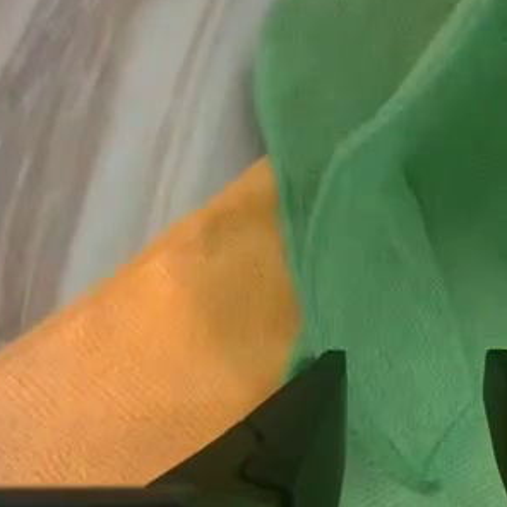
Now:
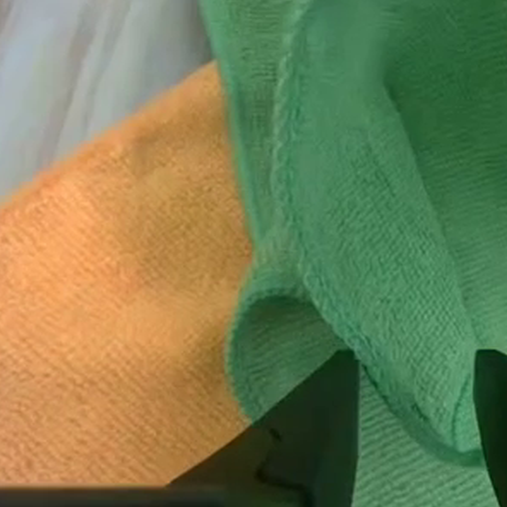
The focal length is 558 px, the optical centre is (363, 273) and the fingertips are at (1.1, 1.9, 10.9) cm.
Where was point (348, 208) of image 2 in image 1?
[366, 282]
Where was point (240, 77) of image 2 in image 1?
[288, 170]
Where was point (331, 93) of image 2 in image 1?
[359, 184]
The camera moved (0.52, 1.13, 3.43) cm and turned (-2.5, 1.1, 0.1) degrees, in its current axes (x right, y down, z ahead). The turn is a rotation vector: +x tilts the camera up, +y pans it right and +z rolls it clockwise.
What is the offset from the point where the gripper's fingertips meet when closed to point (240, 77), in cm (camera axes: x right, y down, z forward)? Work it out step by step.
Match in image 1: (288, 170)
Lens distortion: small
Corrected for the turn = (288, 170) rotated by (2.5, -1.1, -0.1) degrees = (276, 144)
Shift in y = 144 - 77 = 67 px
Pixels from centre = 144 - 273 = -129 px
Depth = (focal length * move down - pixels from centre * move ahead) / shift = (558 * 1.13 - (-129) * 3.43) / 67 = (630.54 - (-442.47)) / 67 = 1073.01 / 67 = 16.0 cm
Right of the camera = (x - centre x) * depth / focal length = (240 - 363) * 16.0 / 558 = -3.5 cm
Down from the camera = (y - centre y) * depth / focal length = (77 - 273) * 16.0 / 558 = -5.6 cm
From the fingertips = (right, down, depth) - fingertips = (-3.5, -5.6, 16.0) - (1.1, 1.9, 10.9) = (-4.6, -7.5, 5.1) cm
Between the fingers? no
